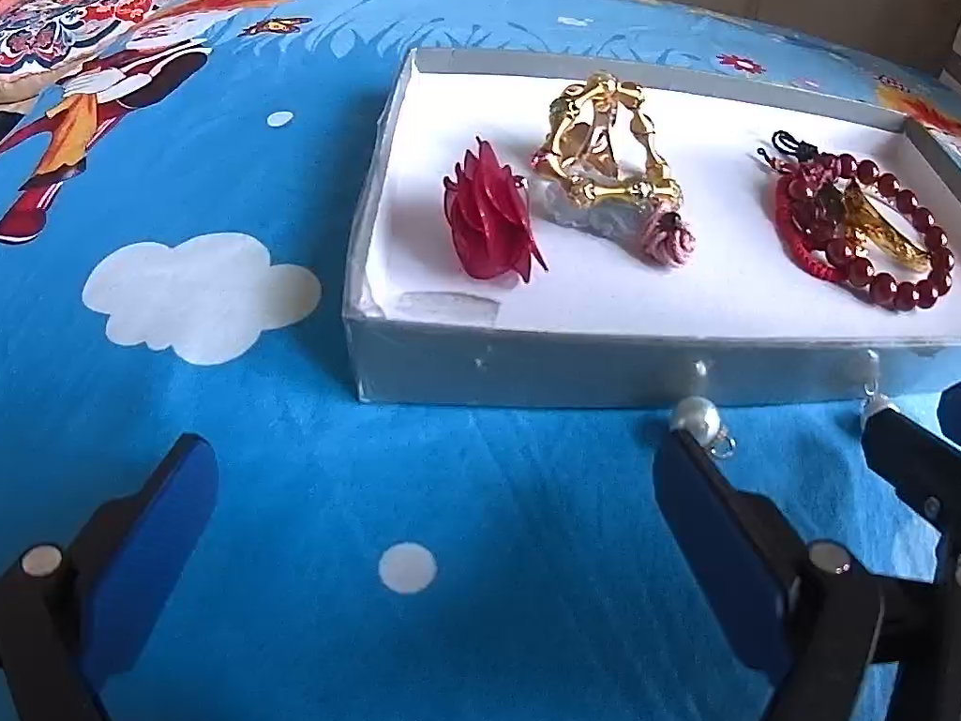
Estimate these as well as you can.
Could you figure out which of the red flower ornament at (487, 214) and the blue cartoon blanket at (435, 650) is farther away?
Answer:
the red flower ornament
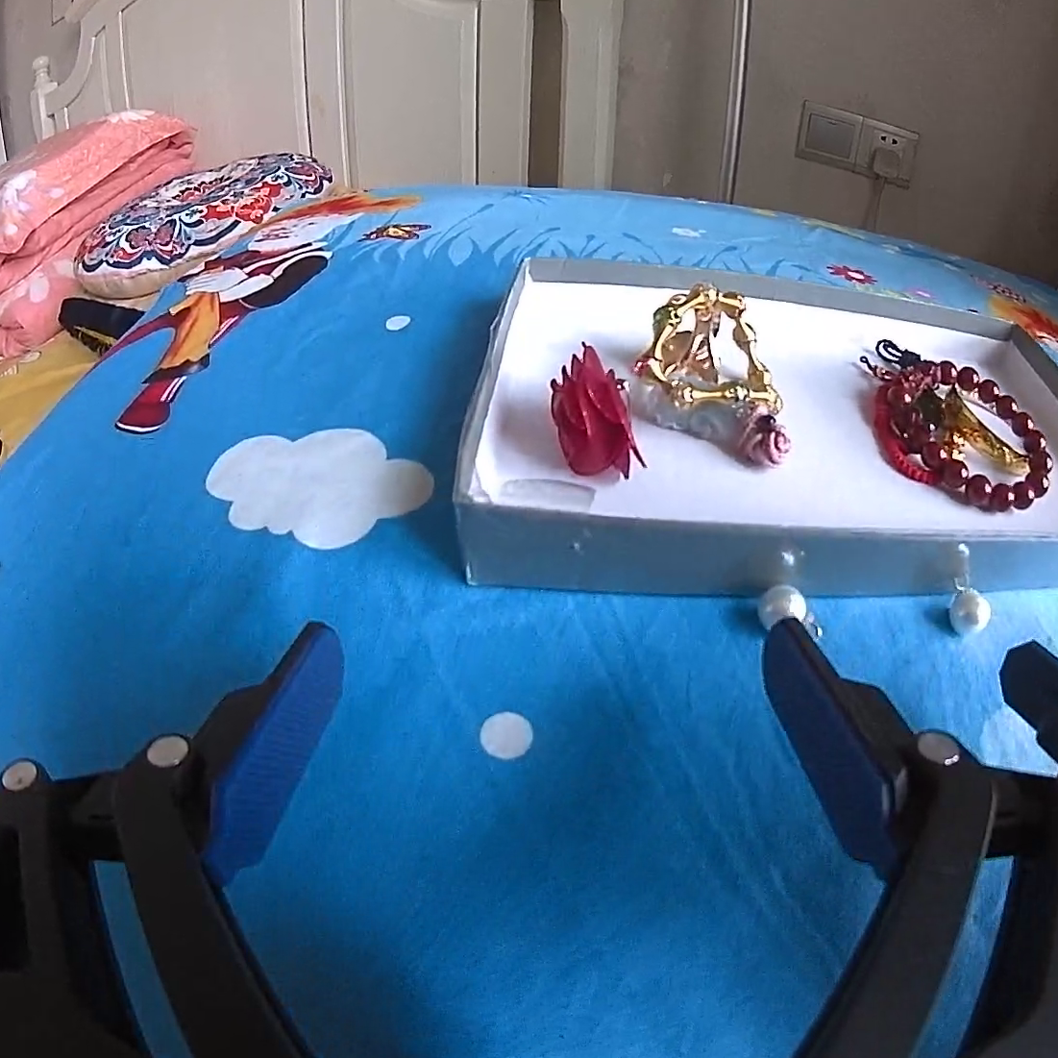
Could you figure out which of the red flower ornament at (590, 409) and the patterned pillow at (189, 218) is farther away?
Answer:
the patterned pillow
